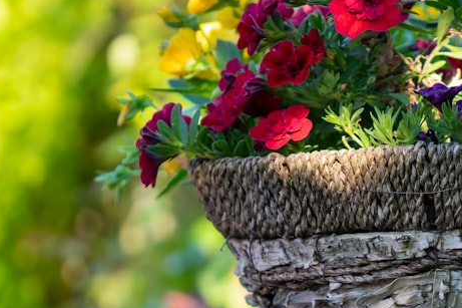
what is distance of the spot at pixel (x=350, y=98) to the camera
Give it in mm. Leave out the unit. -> 871
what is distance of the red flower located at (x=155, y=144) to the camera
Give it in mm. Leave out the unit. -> 884
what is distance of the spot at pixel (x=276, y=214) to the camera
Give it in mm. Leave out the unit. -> 830
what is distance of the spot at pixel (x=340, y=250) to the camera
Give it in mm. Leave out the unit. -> 821
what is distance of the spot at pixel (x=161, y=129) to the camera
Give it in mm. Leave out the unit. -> 878
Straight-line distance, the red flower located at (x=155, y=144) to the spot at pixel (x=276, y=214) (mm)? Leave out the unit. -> 98
